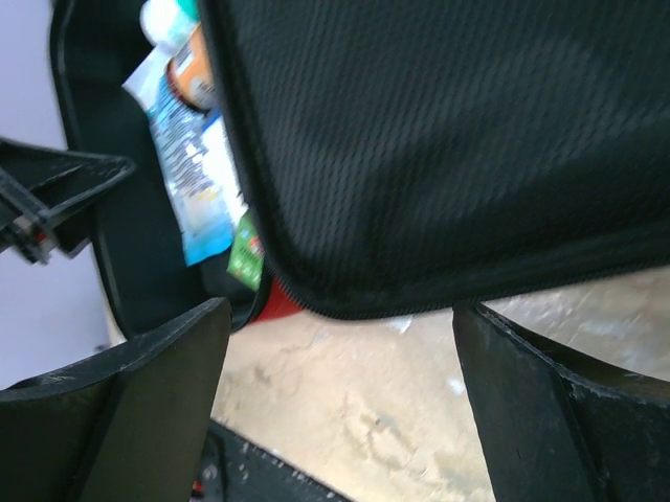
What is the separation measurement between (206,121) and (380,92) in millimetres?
187

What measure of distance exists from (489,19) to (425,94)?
0.082ft

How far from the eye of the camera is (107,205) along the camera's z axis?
1.077 feet

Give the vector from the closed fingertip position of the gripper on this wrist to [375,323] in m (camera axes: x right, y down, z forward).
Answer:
(0.020, 0.022, 0.097)

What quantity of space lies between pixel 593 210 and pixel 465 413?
139 mm

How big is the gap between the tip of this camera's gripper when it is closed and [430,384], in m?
0.104

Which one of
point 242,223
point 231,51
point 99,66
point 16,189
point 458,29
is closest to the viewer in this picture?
point 458,29

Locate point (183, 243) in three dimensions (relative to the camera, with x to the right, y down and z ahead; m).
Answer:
(-0.141, -0.013, 0.363)

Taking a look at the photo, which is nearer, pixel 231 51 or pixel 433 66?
pixel 433 66

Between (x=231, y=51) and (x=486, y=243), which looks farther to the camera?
(x=231, y=51)

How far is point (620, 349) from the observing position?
160mm

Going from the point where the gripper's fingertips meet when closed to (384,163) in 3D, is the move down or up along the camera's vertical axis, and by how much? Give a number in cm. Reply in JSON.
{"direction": "up", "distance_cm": 4.7}

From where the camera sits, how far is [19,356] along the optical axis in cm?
59.6

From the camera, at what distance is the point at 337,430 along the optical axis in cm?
28.6

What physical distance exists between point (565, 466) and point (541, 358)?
0.073 ft

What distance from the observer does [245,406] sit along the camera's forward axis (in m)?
0.371

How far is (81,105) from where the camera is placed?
328 mm

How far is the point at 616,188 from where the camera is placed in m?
0.107

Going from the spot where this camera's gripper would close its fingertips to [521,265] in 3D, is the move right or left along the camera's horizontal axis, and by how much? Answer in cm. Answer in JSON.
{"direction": "right", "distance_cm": 5.2}

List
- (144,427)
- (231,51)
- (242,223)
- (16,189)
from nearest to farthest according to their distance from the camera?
1. (144,427)
2. (231,51)
3. (242,223)
4. (16,189)

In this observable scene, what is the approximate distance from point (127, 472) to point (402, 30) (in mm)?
130

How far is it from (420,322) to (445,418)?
0.054 m

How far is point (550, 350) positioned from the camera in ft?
0.309

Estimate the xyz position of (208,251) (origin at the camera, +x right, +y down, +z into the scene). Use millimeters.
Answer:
(-109, -5, 332)

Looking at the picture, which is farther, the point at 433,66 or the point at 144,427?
the point at 433,66

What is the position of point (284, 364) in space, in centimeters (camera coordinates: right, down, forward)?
(-4.6, 8.3, 31.8)

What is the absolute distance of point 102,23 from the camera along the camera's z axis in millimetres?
309
